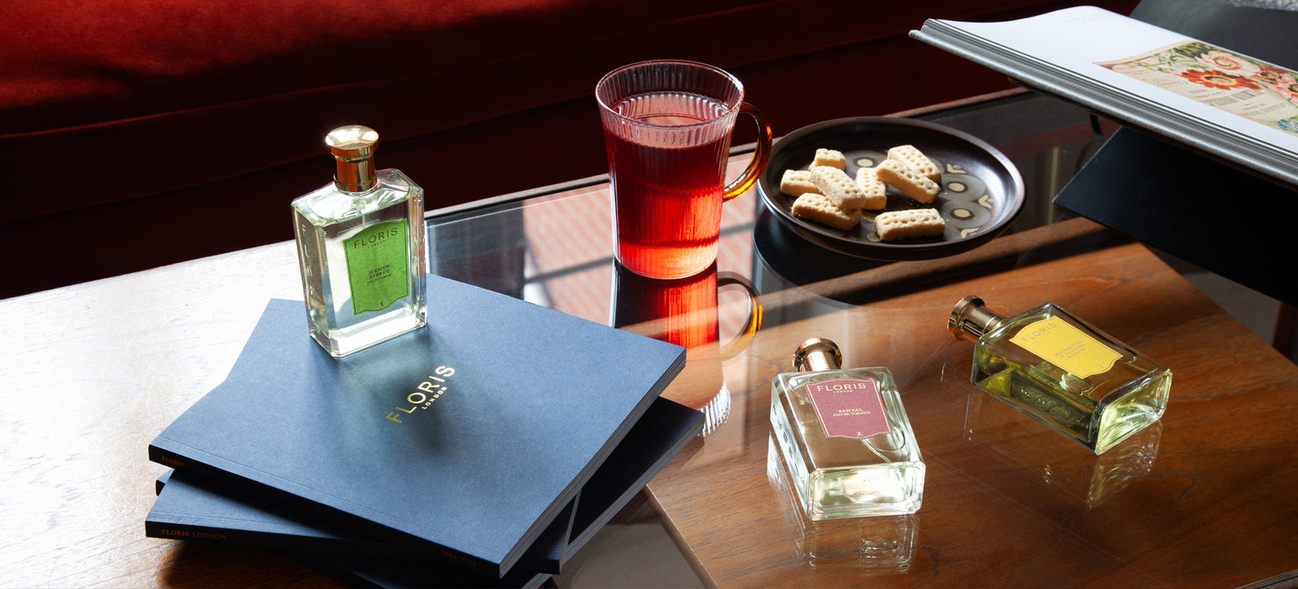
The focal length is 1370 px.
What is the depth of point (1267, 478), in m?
0.725
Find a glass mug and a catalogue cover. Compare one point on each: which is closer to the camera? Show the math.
Glass mug: pixel (672, 160), depth: about 80.7 cm
Catalogue cover: pixel (426, 420), depth: about 70.1 cm
Comparison: 70.1 < 80.7
Closer to the camera: catalogue cover
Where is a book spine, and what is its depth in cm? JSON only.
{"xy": [311, 508], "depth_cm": 65.4}
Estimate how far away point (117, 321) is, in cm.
82.1
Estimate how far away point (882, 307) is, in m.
0.853
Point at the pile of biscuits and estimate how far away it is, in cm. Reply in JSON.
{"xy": [867, 192], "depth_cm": 90.8}
